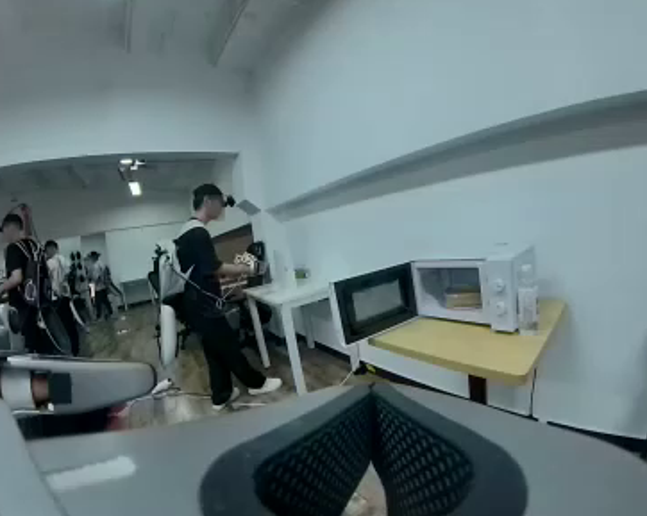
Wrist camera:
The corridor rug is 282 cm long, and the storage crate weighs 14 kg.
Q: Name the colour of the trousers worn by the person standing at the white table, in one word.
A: Black
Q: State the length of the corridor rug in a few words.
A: 282 cm
Q: The person at <210, 290> from the white microwave at <508, 286>, distance? Round it.
A: Approximately 1.7 m.
Q: How far into the scene is the white microwave at <508, 286>, counting from the camera? Round it.
A: Approximately 0.7 m.
Q: is the spot at <236, 407> more distant from the lens than the spot at <563, 340>
A: Yes.
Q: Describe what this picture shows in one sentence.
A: A robot gripper's view of a room where an open microwave sits on a small table by the wall, while a person in dark clothes and a cap stands at a white table and others stand further back.
